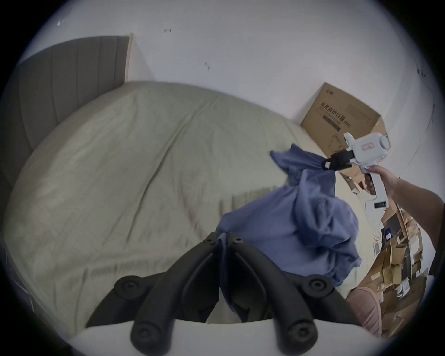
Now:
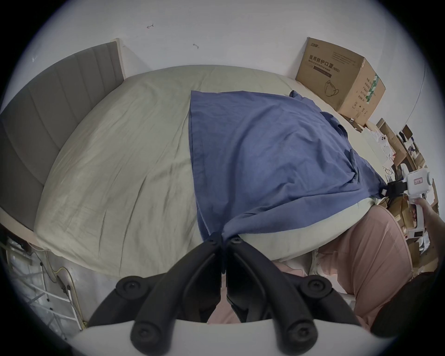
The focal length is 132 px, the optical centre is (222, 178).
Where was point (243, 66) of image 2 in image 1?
[250, 100]
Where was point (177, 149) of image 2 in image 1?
[129, 236]
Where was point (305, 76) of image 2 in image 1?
[311, 124]
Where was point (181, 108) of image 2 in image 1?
[154, 156]
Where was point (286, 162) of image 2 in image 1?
hidden
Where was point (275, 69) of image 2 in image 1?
[282, 110]
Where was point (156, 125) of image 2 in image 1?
[115, 178]
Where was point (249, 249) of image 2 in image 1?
on the gripper
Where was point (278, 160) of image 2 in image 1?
hidden
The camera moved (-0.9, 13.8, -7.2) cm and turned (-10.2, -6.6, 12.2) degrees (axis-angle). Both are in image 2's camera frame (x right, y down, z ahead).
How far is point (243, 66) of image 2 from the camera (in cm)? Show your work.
In image 1: (250, 100)
Lens distortion: too large to triangulate
Depth ≈ 81.4 cm
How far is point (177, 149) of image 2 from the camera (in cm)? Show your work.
In image 1: (129, 236)
Lens distortion: too large to triangulate
Depth ≈ 24.9 cm
